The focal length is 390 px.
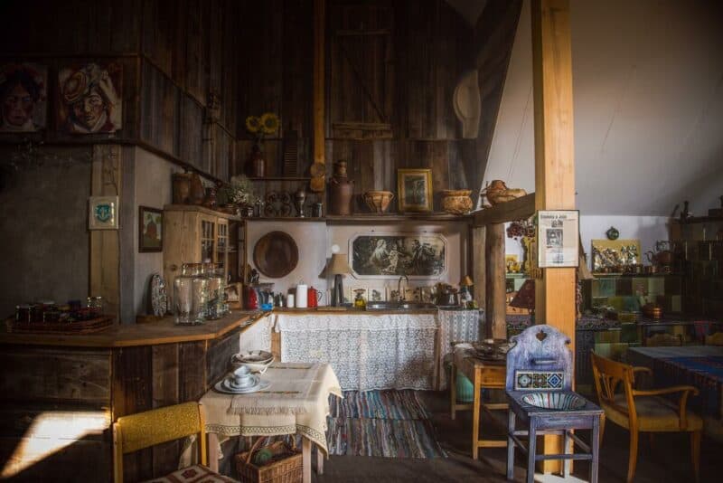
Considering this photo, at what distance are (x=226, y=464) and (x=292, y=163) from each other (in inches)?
174

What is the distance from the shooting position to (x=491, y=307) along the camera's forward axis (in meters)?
5.82

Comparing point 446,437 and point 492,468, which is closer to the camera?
point 492,468

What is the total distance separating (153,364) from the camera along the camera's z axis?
8.45ft

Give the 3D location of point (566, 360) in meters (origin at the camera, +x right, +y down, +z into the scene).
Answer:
(1.73, 1.00, 3.31)

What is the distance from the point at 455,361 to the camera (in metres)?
4.40

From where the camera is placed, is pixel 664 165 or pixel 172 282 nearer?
pixel 172 282

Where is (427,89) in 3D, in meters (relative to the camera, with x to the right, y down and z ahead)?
(1.09, -2.54, 6.53)

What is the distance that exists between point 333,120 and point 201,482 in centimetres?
545

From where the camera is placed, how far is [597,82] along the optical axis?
4.94 m

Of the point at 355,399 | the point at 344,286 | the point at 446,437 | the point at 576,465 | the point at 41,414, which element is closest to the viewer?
the point at 41,414

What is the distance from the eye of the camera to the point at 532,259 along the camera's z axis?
6711mm

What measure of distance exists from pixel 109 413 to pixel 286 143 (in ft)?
15.7

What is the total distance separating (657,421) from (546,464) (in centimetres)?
103

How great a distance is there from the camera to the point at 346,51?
6516mm

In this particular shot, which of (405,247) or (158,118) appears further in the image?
(405,247)

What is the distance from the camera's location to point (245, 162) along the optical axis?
6426mm

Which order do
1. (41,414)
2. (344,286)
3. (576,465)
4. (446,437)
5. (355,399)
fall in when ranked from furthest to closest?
(344,286) → (355,399) → (446,437) → (576,465) → (41,414)

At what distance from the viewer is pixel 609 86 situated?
494cm

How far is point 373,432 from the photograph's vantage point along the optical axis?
431 cm

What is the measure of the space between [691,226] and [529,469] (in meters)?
6.04

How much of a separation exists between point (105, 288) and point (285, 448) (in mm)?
2114

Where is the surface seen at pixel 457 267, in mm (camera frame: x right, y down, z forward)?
(1587, 425, 6453)
